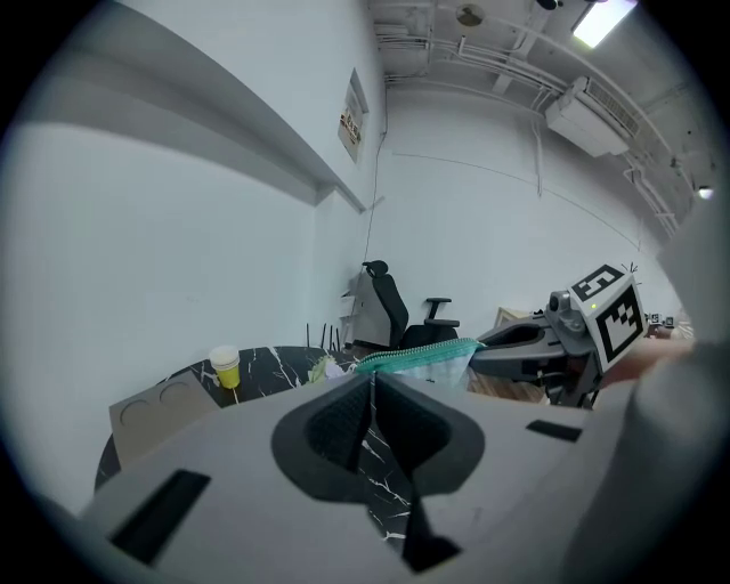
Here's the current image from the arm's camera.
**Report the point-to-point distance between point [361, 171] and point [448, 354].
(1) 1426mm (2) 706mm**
1

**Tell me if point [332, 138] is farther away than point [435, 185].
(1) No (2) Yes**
1

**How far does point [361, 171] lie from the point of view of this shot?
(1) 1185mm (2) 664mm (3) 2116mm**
1

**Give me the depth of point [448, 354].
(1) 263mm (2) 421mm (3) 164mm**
3

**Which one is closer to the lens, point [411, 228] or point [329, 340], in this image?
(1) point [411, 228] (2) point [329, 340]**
2

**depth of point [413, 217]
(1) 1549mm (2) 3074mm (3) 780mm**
1

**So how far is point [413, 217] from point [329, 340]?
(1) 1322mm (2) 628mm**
1

